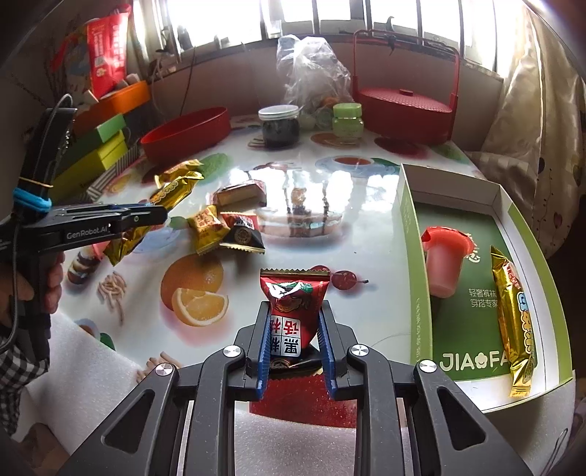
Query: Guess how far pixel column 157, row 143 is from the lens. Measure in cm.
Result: approximately 34.9 cm
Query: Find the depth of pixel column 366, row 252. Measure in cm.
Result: approximately 19.0 cm
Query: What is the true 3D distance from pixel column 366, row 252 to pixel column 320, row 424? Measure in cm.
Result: approximately 14.2 cm
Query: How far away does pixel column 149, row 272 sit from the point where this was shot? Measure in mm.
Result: approximately 200 mm
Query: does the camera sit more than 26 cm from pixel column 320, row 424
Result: no
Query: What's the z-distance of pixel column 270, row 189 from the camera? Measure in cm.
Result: approximately 26.8 cm
